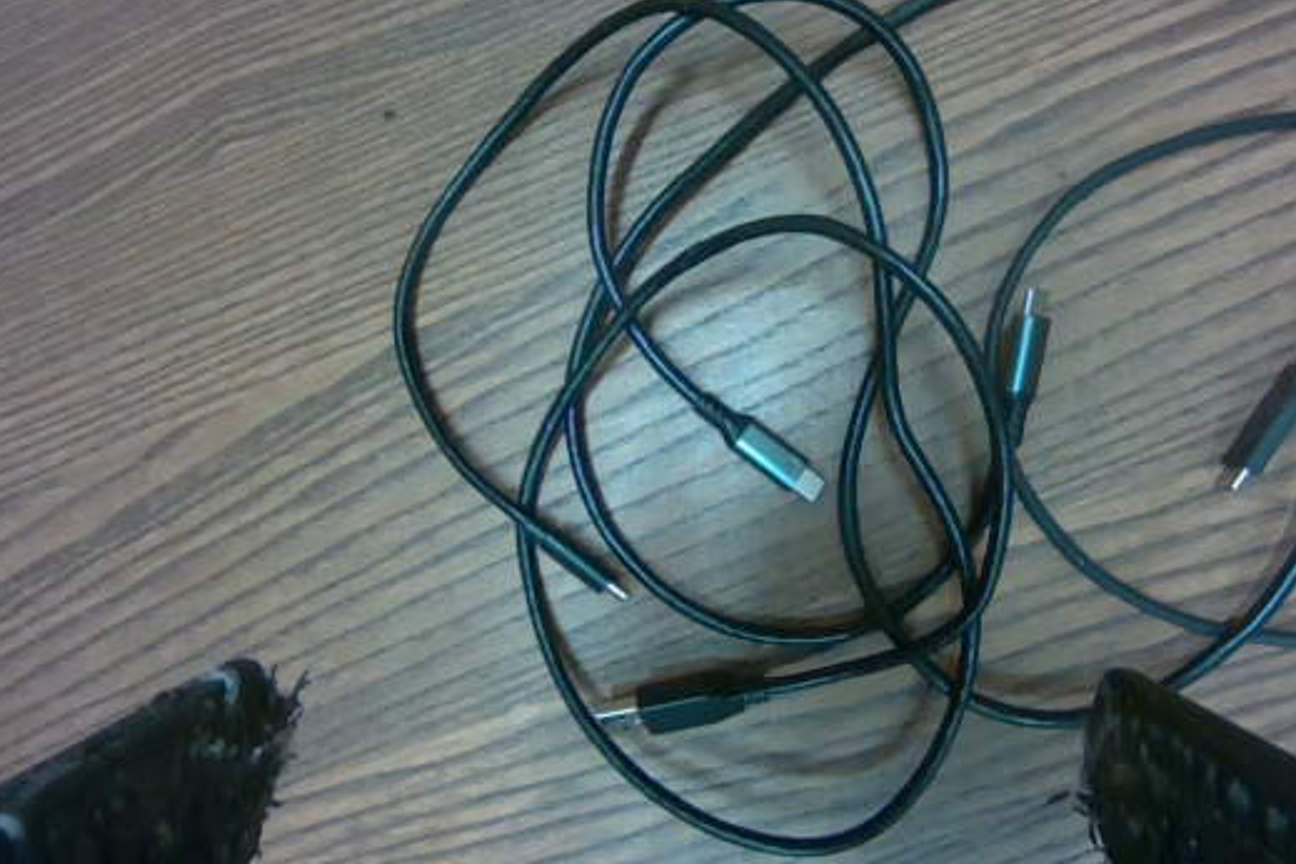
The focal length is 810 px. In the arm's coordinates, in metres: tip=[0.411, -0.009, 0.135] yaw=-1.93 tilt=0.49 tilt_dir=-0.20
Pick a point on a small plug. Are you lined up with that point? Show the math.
Small plug: pixel (1272, 418)
Spot straight below the gripper: (741, 555)
Offset right in the image ≈ 0.143 m
Offset up in the image ≈ 0.040 m
Image right, in the arm's axes = (cos(yaw), sin(yaw)) = (cos(-1.93), sin(-1.93)) = (-0.352, -0.936)
Image up, in the arm's axes = (-sin(yaw), cos(yaw)) = (0.936, -0.352)
Move = offset right × image right + offset up × image up = 0.143 × (-0.352, -0.936) + 0.040 × (0.936, -0.352) = (-0.013, -0.148) m
New position = tip + move = (0.411, -0.009) + (-0.013, -0.148) = (0.398, -0.157) m
Length of the move = √((-0.013)² + (-0.148)²) = 0.149 m
Lined up (within 0.02 m)? 0.149 ≥ 0.02, so no
